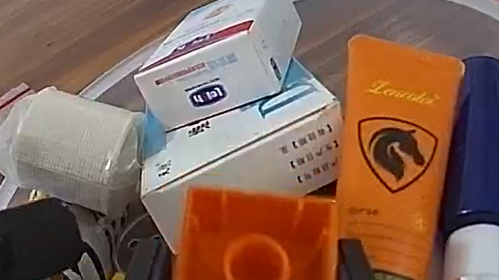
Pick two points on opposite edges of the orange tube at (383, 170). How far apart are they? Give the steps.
Actual size ≈ 2.9 cm
Edges: (340, 163), (444, 180)
Size in the image = √((444 - 340)² + (180 - 163)²) = 105 px
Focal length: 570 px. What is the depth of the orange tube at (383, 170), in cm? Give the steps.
Distance from the camera = focal length · actual size / size in the image = 570 · 2.9 / 105 = 15.7 cm
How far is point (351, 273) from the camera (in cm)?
10.6
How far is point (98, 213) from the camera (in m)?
0.197
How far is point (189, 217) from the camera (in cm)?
11.3
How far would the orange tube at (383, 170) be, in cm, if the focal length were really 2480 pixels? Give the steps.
Distance from the camera = focal length · actual size / size in the image = 2480 · 2.9 / 105 = 68.5 cm
